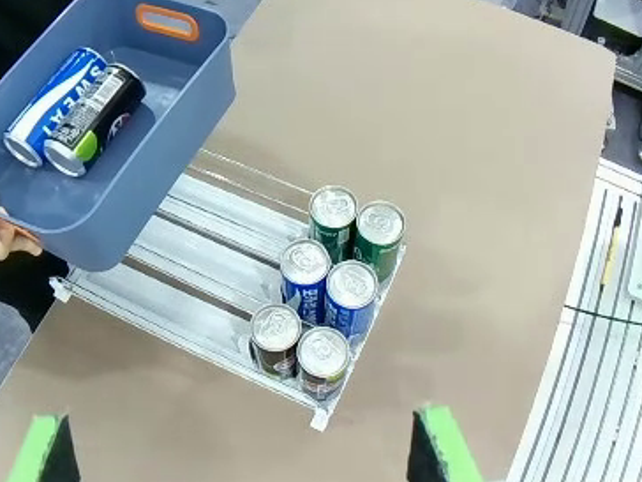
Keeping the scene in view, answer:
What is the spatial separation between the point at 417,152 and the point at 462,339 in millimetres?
275

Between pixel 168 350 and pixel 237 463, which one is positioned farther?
pixel 168 350

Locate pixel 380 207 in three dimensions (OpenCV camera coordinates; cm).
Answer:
(6.4, -3.6, 67.6)

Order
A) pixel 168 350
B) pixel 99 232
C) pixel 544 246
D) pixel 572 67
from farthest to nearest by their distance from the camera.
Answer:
pixel 572 67
pixel 544 246
pixel 168 350
pixel 99 232

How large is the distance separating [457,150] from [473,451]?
1.356 feet

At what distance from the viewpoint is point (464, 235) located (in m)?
0.82

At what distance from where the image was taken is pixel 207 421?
2.312 feet

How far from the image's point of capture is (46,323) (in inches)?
29.48

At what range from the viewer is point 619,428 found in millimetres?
839

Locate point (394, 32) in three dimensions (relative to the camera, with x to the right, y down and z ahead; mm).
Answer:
(123, -334, 984)

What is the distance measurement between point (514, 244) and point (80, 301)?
570 mm

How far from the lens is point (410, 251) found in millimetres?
810

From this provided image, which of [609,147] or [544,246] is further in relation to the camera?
[609,147]

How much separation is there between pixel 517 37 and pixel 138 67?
2.108 ft

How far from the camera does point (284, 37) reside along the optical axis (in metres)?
0.97

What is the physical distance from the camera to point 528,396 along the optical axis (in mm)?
727

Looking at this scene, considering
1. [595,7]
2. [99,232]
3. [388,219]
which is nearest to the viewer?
[99,232]

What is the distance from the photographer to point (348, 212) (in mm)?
672

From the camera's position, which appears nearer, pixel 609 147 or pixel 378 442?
pixel 378 442

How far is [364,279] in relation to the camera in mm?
636

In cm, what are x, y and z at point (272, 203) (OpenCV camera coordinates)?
(-6.4, -4.9, 83.4)

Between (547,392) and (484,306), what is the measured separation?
0.20 metres

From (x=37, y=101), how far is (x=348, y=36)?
1.804 ft
